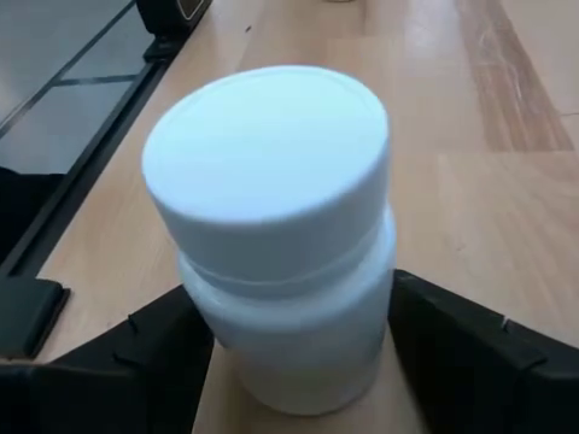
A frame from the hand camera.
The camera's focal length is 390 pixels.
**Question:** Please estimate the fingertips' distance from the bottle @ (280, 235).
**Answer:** 0.07 metres

